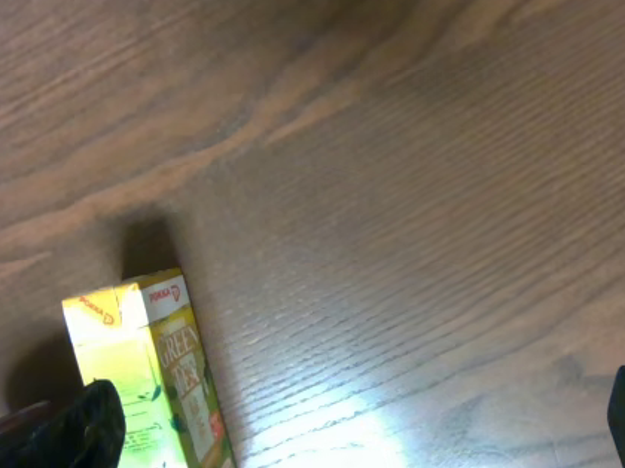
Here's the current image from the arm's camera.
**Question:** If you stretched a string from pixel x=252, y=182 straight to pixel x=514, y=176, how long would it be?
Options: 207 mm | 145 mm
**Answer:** 145 mm

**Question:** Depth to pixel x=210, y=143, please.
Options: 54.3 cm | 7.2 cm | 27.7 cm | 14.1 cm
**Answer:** 27.7 cm

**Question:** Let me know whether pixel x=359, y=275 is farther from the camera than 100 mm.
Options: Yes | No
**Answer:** Yes

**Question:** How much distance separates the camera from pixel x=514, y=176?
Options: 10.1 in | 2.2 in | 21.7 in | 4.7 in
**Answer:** 10.1 in

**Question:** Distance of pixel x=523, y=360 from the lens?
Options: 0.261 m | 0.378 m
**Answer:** 0.261 m

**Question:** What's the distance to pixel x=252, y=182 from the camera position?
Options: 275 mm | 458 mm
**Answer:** 275 mm

